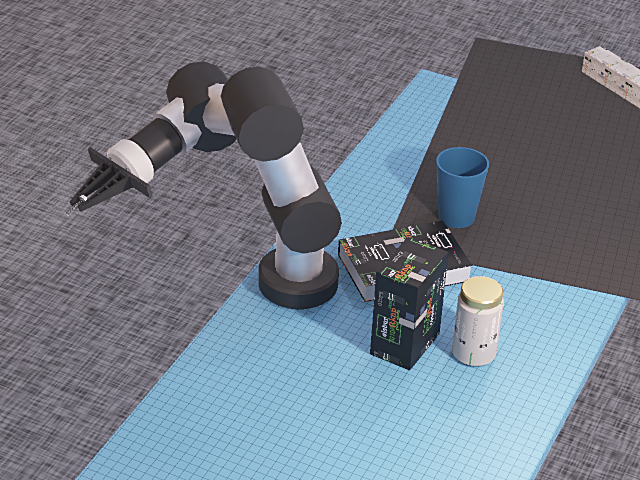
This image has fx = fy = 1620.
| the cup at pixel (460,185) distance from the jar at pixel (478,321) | 0.3 metres |
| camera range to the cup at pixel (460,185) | 2.5 metres |
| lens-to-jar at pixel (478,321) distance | 2.2 metres |
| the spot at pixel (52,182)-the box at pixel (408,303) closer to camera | the box at pixel (408,303) |
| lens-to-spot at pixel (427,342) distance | 2.3 metres |
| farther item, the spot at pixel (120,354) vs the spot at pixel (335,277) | the spot at pixel (120,354) |
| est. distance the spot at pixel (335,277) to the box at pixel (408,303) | 0.2 metres |
